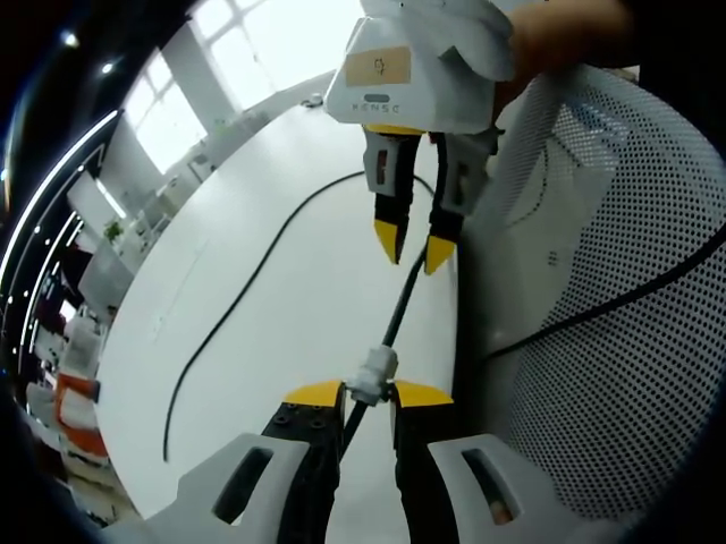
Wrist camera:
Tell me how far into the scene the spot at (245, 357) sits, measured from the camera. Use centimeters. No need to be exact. approximately 27 cm
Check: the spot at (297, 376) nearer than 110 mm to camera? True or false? false
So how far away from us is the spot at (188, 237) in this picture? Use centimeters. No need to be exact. approximately 60 cm
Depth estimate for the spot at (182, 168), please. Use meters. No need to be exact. approximately 2.26 m
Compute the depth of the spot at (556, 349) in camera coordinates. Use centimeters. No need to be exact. approximately 12 cm
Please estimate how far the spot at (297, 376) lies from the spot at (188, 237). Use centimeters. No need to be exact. approximately 64 cm
